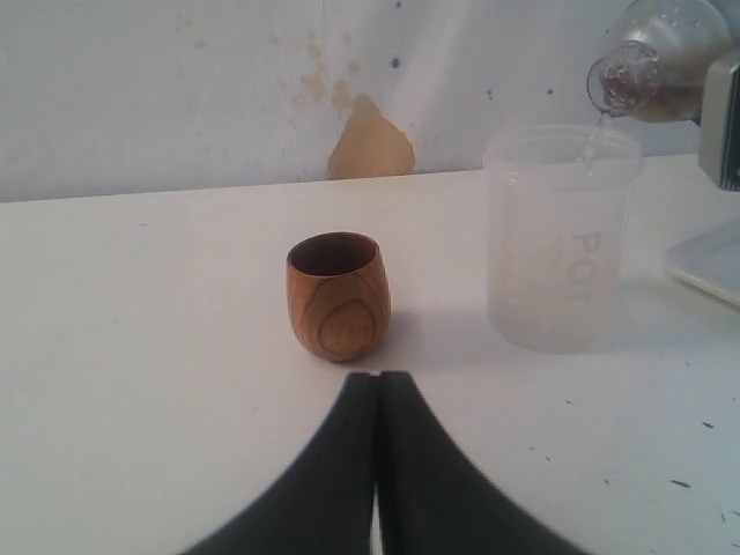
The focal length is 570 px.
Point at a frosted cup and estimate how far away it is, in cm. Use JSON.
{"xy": [559, 207], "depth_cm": 34.8}
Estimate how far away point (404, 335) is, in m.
0.432
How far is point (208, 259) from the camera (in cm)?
55.7
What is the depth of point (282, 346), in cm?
43.0
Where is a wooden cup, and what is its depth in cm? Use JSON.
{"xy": [338, 282], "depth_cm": 36.9}
